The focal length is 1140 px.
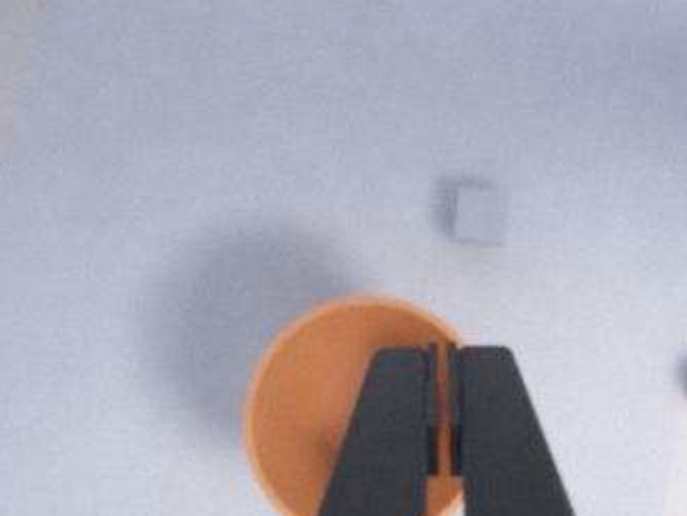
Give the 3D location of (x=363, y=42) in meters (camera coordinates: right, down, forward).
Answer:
(0.009, -0.099, 0.516)

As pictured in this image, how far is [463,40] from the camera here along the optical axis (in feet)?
1.682

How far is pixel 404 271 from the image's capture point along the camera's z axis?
505mm

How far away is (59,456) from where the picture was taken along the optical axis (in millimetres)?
511

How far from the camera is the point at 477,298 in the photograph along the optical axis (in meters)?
0.502

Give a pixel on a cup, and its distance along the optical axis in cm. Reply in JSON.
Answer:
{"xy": [323, 394], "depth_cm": 50.0}

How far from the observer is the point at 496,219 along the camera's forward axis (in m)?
0.482

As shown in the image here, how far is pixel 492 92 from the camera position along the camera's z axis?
50.9 centimetres

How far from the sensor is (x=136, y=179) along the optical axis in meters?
0.519

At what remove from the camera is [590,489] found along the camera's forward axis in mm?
490
